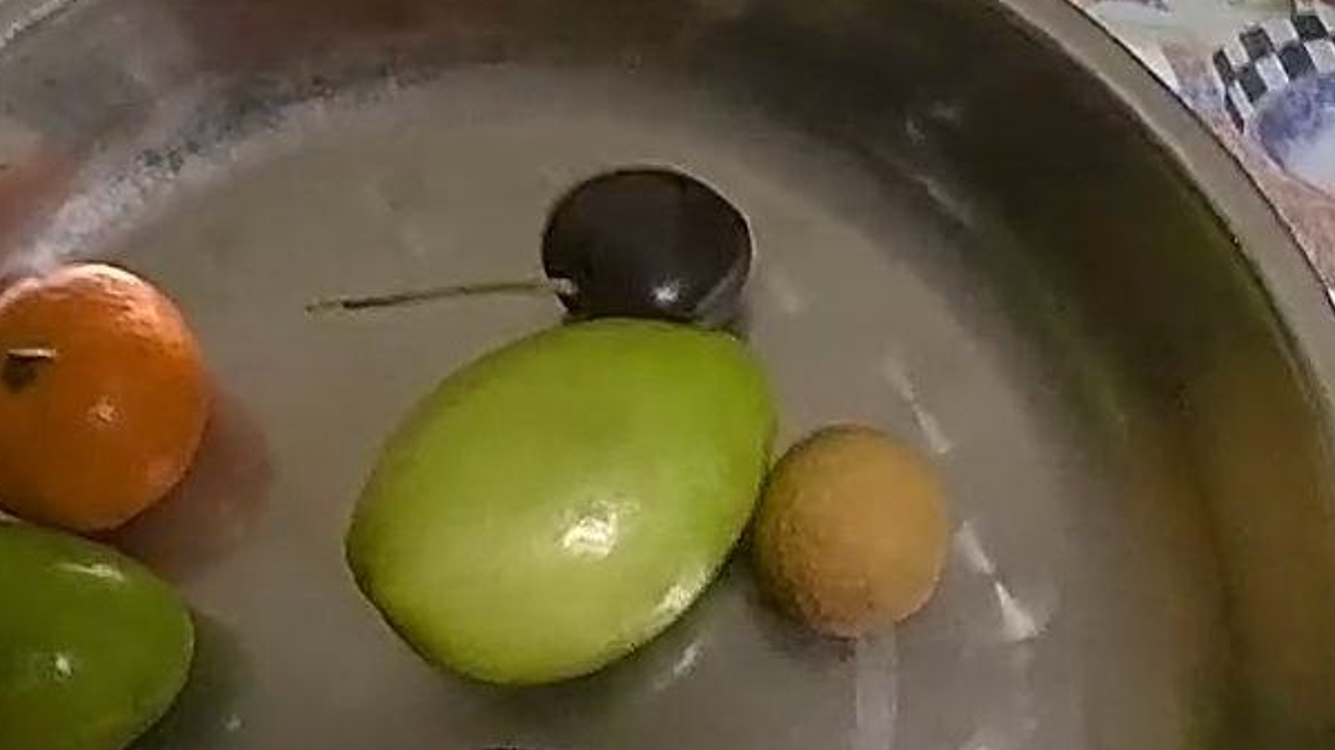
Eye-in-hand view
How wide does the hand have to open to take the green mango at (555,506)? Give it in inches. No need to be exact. About 2 inches across.
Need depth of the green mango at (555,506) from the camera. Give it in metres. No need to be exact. About 0.15 metres.
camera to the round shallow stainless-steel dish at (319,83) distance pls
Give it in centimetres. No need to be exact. It's 21 centimetres away.
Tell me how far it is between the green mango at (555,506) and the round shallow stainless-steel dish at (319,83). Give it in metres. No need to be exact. About 0.09 metres.
